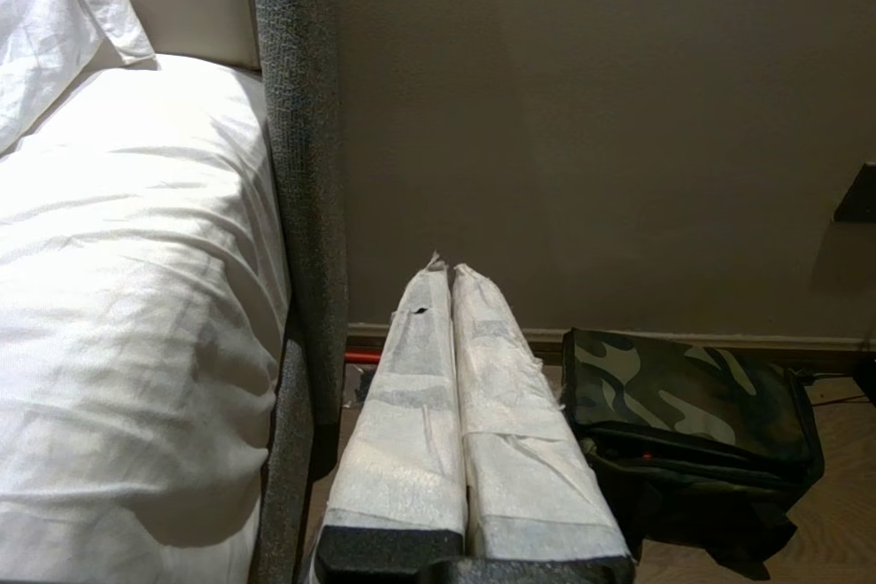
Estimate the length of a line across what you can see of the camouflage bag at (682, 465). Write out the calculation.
Real size ~ 27.9 cm
Endpoints: (670, 541), (703, 346)
Apparent size = sqrt((703 - 670)**2 + (541 - 346)**2) = 198 px
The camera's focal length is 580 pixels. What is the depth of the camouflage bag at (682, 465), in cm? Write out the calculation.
Depth = focal length * real size / apparent size = 580 * 27.9 / 198 = 81.7 cm
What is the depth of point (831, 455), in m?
0.904
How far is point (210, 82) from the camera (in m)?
0.522
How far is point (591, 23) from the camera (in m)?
0.683
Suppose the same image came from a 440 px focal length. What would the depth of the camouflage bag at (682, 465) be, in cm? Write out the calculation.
Depth = focal length * real size / apparent size = 440 * 27.9 / 198 = 62.0 cm
